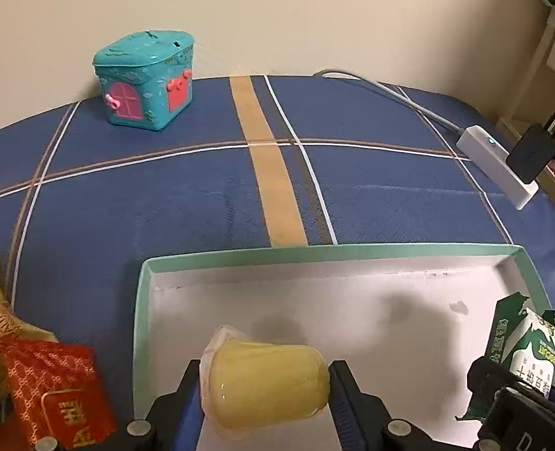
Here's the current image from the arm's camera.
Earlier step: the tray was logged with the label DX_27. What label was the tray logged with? The tray was logged with the label DX_27.
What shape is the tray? The tray looks rectangular with rounded corners.
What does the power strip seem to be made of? Plastic
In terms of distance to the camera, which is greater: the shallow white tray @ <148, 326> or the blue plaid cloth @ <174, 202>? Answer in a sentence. Seen from the camera, of the shallow white tray @ <148, 326> and the blue plaid cloth @ <174, 202> the further one is the blue plaid cloth.
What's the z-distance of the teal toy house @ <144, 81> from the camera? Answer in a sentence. The teal toy house @ <144, 81> has a depth from the camera of 242 millimeters.
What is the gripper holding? A pale yellow, rounded object
